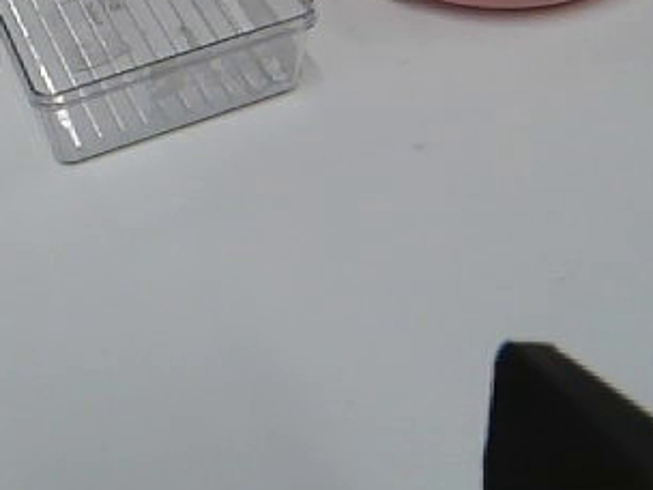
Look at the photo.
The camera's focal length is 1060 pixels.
Q: How far does the surface at (x=209, y=151) lie from the point of view of this shot in centimeters? Just the number.
A: 48
Q: How much is the distance from the surface at (x=89, y=286) to the surface at (x=434, y=381) in centimeters? Just the number.
A: 14
Q: What depth does the camera see the surface at (x=593, y=284) at in centimeters? Just the number.
A: 45
Q: Based on this photo, what's the distance between the surface at (x=619, y=235) and the surface at (x=593, y=284) in centimeters? Just the number.
A: 3
Q: In three-dimensional space, how far apart are the surface at (x=589, y=147) and the surface at (x=209, y=151) in centimeters? Just the number.
A: 17
